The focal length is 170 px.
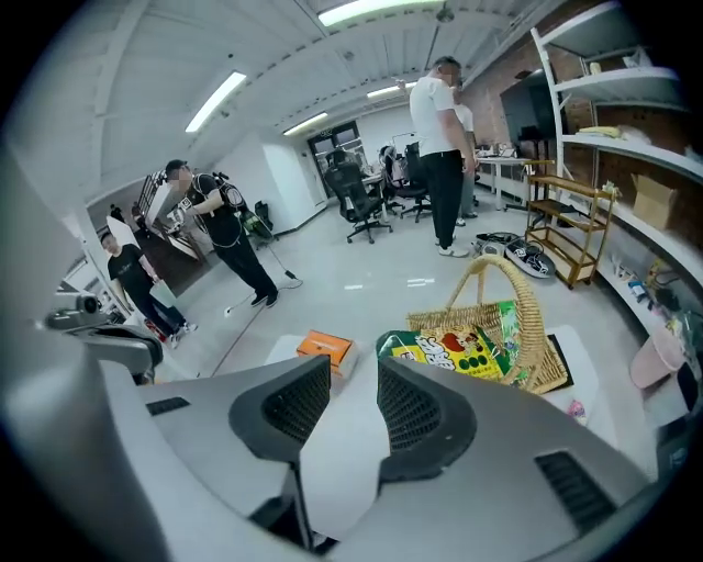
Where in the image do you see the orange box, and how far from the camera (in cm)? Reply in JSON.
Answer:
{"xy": [327, 349], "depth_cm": 41.1}

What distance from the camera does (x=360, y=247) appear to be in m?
2.130

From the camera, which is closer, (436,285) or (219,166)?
(436,285)

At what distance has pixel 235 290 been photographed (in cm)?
218.1

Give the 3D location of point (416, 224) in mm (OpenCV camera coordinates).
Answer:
(885, -728, 2221)

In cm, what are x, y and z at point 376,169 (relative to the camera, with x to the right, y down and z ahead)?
(35.8, -175.3, 245.7)

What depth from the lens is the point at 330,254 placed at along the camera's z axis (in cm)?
224.9

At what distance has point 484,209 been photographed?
6.732 feet

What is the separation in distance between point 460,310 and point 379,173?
2693mm

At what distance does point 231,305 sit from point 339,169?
2150 millimetres

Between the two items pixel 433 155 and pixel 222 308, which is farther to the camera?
pixel 222 308

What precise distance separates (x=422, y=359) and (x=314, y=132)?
6.287m

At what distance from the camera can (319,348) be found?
0.421 m

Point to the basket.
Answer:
[533, 328]

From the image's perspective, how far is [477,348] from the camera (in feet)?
0.610

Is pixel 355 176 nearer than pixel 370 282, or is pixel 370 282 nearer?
pixel 370 282

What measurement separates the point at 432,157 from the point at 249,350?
6.875 feet

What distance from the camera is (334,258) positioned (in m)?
2.096

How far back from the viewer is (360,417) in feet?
1.026
